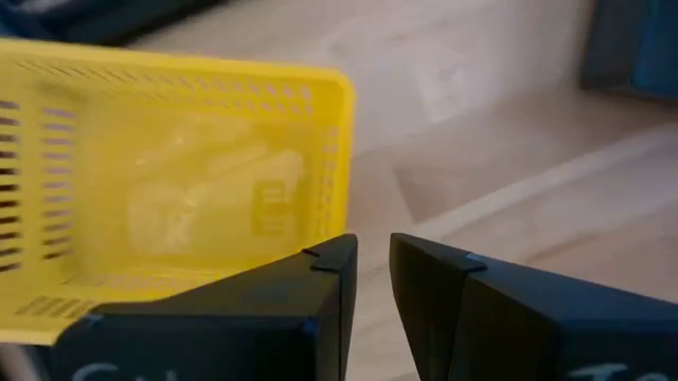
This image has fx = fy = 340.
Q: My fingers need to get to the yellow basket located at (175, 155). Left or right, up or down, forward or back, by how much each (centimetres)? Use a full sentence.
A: In the tool frame, the yellow basket is offset from the fingertips by 9.6 centimetres to the left, 1.5 centimetres up and 7.5 centimetres forward.
